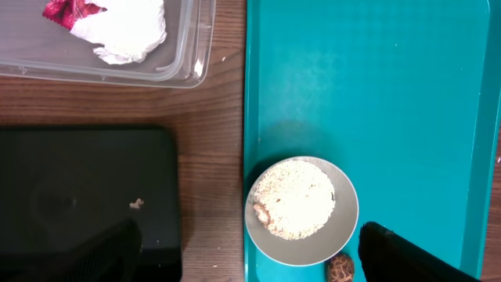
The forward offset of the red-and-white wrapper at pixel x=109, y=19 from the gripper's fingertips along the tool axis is 19cm.
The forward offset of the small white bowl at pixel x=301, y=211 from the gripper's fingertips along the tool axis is 16cm.
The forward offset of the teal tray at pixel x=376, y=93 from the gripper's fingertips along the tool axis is 23cm.
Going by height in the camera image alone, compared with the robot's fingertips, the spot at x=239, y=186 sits higher.
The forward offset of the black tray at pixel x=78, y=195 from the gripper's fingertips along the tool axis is 17cm.
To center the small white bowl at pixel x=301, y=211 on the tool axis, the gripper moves 6cm right and 13cm down.
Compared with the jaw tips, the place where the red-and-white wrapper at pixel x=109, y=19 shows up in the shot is higher.
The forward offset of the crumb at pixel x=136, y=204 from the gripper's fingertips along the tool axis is 17cm.
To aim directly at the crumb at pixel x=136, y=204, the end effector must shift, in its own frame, down.
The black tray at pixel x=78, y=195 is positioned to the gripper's left.
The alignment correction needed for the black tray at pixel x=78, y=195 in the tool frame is 20cm left and 11cm down.
